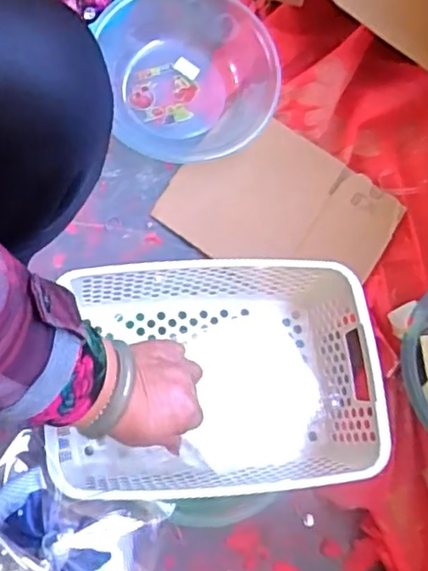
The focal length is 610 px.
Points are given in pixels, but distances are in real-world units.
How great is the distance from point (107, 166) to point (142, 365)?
1.101 feet

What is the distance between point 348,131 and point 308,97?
69mm

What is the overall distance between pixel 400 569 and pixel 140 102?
597 mm

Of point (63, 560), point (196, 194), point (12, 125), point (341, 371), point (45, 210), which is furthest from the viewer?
point (196, 194)

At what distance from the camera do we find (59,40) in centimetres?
28.9

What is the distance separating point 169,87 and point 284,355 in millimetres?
368

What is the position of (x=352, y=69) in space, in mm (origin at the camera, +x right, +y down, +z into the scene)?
(184, -285, 800)

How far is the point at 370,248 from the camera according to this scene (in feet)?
2.573

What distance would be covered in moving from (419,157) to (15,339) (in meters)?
0.649

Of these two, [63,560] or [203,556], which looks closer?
[63,560]

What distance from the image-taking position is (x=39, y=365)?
37.8 centimetres

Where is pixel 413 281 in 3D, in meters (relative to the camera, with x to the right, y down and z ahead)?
(0.244, -0.010, 0.801)

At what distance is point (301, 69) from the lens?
0.803 meters

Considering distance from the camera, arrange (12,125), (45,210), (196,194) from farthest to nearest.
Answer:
1. (196,194)
2. (45,210)
3. (12,125)

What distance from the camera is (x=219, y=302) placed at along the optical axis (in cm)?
66.9

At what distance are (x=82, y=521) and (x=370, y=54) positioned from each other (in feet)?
2.172

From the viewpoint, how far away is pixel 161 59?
78.5 cm

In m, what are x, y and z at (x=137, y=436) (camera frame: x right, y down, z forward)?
(-0.060, 0.114, 0.493)

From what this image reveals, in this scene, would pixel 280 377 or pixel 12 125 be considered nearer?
pixel 12 125

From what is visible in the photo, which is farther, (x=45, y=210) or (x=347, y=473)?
(x=347, y=473)

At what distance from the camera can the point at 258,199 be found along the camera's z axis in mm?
778

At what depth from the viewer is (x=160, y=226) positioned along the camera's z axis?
75.2 centimetres

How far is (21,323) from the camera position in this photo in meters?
0.351
